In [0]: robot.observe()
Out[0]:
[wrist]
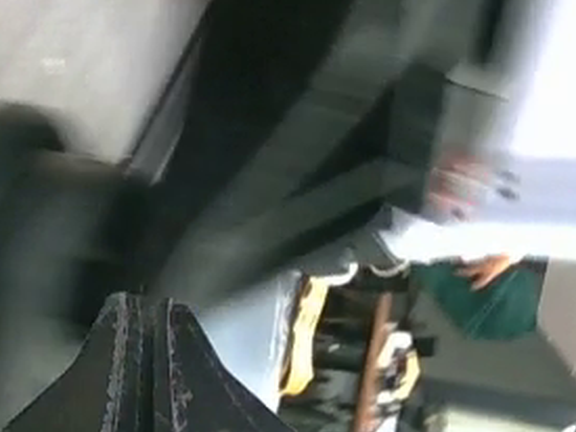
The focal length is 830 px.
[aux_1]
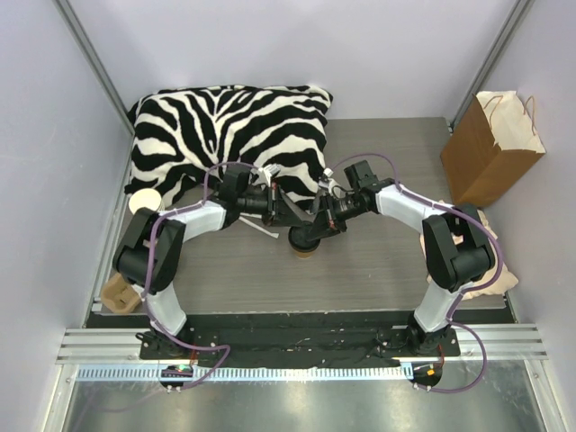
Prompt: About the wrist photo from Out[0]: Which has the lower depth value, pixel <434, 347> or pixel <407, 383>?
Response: Pixel <407, 383>.

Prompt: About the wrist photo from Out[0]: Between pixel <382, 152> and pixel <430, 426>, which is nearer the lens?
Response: Pixel <382, 152>.

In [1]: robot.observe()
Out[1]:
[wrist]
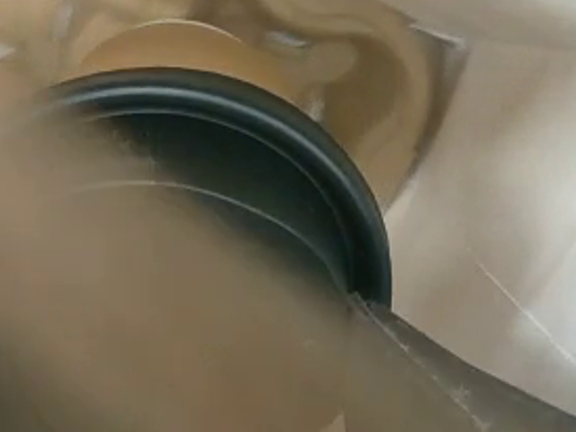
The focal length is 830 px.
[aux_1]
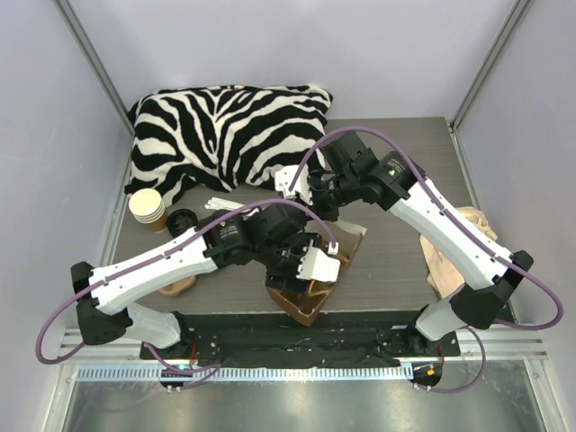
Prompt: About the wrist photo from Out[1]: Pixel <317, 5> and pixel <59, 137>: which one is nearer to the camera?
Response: Pixel <59, 137>.

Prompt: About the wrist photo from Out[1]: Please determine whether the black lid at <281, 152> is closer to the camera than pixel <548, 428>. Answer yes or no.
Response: No.

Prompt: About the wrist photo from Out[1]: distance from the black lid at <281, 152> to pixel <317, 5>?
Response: Around 0.6 ft.

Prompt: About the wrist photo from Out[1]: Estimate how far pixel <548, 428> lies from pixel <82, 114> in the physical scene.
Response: Around 0.3 ft.

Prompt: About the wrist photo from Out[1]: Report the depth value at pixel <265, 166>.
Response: Around 0.4 ft.

